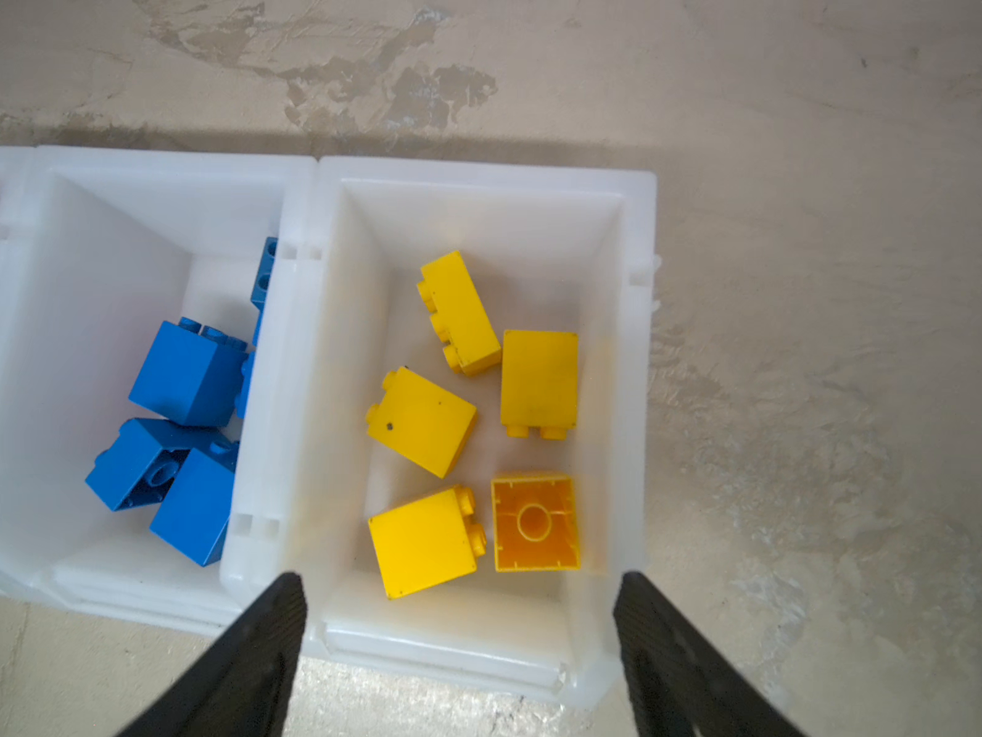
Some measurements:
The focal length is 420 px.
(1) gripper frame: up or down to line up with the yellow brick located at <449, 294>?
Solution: up
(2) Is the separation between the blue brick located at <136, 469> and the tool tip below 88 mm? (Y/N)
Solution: N.
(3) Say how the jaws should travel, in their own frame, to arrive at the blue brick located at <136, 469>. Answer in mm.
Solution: left 133, down 27 and forward 76
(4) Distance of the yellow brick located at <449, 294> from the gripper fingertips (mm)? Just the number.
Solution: 123
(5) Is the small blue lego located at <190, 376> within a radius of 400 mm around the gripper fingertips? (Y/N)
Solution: Y.
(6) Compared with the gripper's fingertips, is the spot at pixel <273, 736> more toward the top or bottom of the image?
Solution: Bottom.
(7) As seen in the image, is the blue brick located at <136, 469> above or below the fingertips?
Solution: Above.
